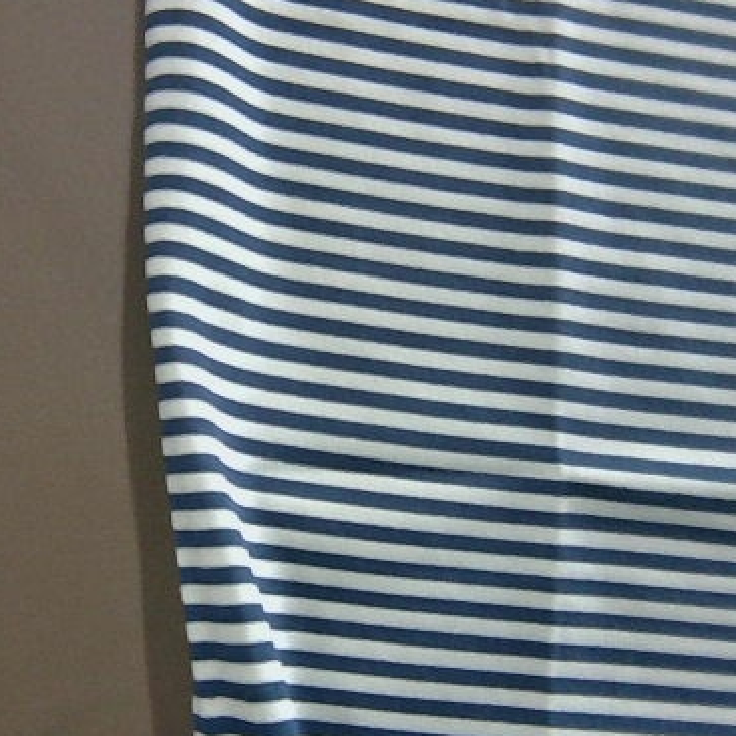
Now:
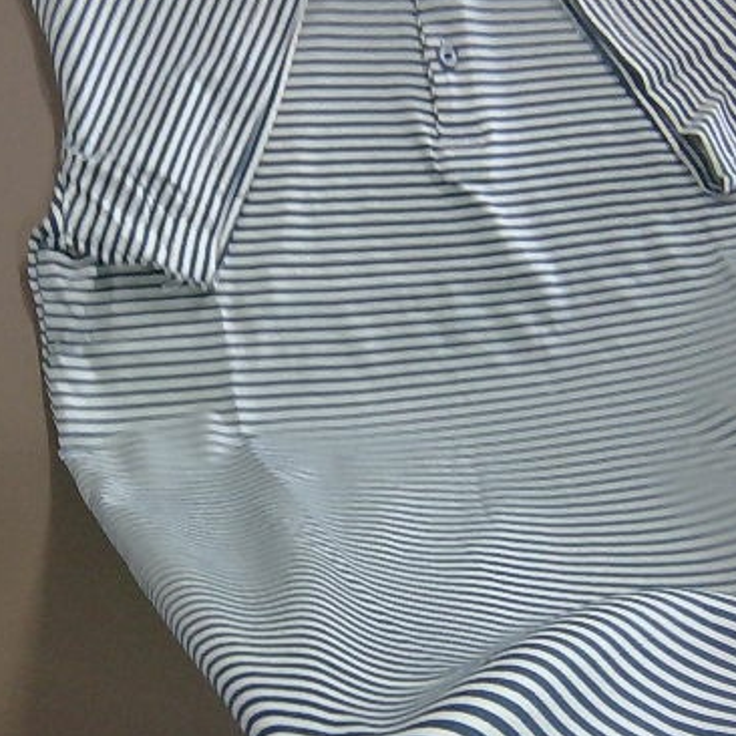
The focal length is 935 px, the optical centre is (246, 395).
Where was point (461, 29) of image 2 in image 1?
out of view
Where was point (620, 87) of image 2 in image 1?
out of view
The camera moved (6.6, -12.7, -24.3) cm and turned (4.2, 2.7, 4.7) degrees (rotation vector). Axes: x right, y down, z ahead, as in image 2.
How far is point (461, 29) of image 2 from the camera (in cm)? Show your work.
Match in image 1: out of view, so can't triangulate
Depth ≈ 53.5 cm
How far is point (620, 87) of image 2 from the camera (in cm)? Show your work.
Match in image 1: out of view, so can't triangulate
Depth ≈ 54.5 cm
